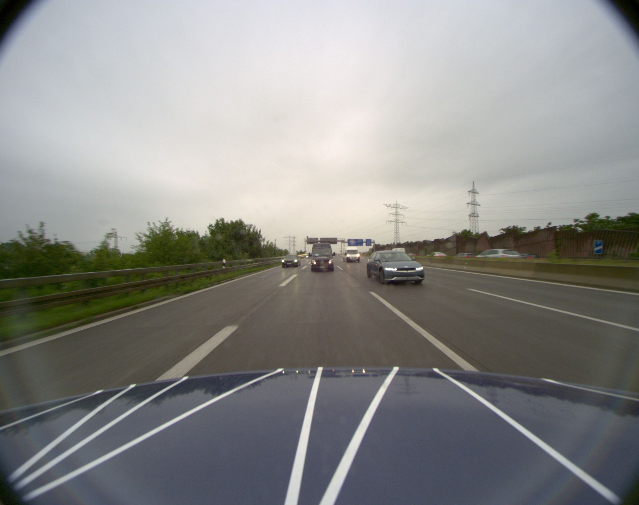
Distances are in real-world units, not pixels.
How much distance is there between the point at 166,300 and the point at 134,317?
2012 mm

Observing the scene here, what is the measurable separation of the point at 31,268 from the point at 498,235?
185 feet

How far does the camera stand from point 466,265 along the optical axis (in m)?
16.3

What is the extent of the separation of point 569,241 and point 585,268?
29341 mm

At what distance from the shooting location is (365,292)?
362 inches

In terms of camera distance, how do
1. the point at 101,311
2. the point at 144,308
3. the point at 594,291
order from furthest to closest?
the point at 594,291 → the point at 144,308 → the point at 101,311

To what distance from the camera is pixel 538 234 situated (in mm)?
32739

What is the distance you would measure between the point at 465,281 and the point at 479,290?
2618 millimetres

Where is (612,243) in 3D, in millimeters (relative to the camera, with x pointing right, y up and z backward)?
(31658, 1288, -24321)

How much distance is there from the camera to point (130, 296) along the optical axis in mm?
7309

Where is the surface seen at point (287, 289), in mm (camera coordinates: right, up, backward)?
(-1534, -1611, -10386)

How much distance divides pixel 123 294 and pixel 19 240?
13.5 m

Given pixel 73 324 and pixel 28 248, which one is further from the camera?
pixel 28 248

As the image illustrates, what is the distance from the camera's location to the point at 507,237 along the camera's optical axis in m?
38.6

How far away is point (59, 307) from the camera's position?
5.33m

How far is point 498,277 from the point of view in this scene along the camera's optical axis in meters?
13.0

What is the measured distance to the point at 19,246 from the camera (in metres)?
13.0

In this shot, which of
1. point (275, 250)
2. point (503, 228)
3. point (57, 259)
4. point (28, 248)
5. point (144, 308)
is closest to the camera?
point (144, 308)

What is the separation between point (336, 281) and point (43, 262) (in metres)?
16.2

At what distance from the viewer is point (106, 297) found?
6.56 meters

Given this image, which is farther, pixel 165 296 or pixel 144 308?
pixel 165 296

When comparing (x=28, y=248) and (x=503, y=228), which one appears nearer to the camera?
(x=28, y=248)

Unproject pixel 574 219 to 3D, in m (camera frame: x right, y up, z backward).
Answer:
(42.69, 5.97, -37.78)
